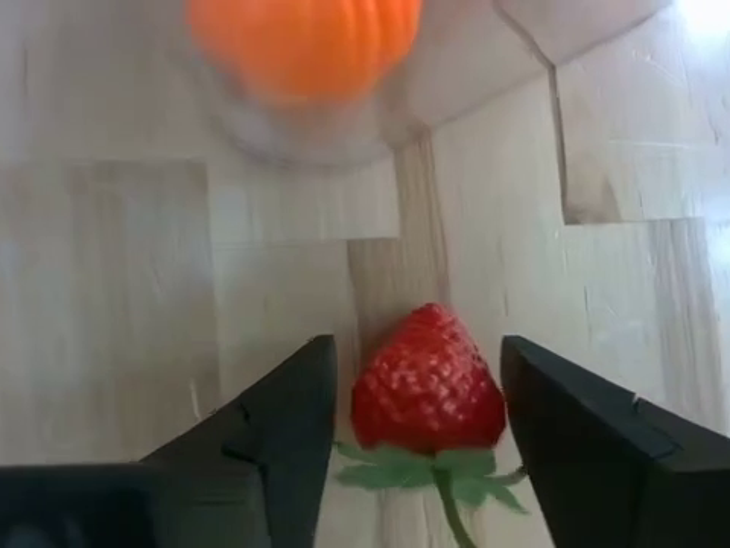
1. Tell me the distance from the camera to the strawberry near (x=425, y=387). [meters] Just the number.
0.093
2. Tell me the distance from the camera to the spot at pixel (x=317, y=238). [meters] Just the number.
0.116
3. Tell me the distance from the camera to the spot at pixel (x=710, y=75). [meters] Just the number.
0.137
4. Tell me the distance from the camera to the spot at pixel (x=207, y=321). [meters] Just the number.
0.111
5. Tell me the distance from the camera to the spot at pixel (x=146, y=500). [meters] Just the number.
0.035
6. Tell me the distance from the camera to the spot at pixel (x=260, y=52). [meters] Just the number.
0.083
